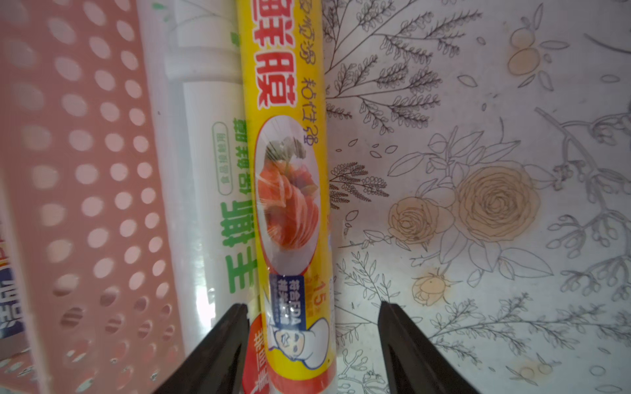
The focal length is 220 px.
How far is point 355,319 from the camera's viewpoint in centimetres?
14.5

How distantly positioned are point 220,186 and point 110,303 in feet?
0.259

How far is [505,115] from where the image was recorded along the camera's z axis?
0.112 metres

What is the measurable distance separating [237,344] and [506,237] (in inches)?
5.53

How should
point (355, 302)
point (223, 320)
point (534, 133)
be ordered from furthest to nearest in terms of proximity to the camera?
point (355, 302) > point (534, 133) > point (223, 320)

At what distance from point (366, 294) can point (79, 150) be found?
16.5cm

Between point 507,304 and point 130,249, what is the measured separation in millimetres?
210

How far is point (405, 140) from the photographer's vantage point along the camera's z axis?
0.124m

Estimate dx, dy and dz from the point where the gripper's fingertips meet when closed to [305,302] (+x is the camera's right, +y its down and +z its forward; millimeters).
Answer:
(-3, -2, 11)

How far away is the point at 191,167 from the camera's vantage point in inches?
3.93

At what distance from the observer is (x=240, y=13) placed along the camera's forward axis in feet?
0.312

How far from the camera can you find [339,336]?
0.149 meters

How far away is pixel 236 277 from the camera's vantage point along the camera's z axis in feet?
0.367

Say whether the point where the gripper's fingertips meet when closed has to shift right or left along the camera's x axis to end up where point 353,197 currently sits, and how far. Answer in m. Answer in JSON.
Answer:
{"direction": "right", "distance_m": 0.025}

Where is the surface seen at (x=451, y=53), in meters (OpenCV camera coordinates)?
(0.072, -0.067, 0.113)

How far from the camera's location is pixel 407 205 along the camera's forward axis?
128 mm

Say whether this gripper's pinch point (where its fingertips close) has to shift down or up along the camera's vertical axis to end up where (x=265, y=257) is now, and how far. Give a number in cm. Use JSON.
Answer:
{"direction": "up", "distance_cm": 2.2}

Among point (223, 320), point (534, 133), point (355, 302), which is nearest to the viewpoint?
point (223, 320)

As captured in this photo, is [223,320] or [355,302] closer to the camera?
[223,320]

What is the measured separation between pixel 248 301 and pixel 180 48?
0.115 meters

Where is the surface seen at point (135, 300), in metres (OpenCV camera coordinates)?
(-0.096, 0.055, 0.121)

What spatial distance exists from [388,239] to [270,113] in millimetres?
94

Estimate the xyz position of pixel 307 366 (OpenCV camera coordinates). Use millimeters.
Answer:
(-2, 80, 110)

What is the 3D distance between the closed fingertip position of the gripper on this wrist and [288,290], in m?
0.017

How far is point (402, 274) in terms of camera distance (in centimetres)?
13.4

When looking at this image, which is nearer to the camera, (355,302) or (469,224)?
(469,224)

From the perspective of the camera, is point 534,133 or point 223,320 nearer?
point 223,320
